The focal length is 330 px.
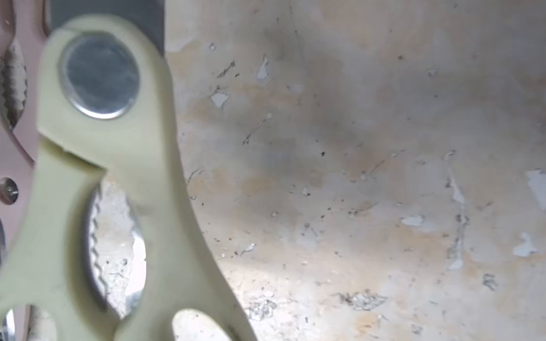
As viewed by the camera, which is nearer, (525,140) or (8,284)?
(8,284)

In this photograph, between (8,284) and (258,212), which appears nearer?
(8,284)

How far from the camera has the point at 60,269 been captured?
0.070 meters

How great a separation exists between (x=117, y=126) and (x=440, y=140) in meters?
0.146

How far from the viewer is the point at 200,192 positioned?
0.516 feet

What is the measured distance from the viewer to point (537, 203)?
16.5cm

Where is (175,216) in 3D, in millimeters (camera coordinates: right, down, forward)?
(-22, 10, 70)

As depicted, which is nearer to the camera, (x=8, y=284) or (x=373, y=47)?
(x=8, y=284)

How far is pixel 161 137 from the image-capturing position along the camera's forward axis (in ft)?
0.221

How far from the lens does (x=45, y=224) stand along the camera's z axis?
0.068 metres

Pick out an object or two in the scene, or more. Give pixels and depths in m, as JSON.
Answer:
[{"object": "cream scissors", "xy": [105, 172], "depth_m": 0.071}, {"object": "pink scissors", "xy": [9, 141], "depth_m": 0.152}]

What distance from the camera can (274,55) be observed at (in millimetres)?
155

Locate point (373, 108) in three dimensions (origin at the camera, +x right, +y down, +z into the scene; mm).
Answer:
(47, -26, 158)

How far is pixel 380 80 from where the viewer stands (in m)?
0.158

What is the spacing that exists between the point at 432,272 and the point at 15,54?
222 mm

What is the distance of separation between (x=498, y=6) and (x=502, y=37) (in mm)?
13

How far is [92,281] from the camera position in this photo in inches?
2.97

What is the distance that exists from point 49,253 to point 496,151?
184 mm
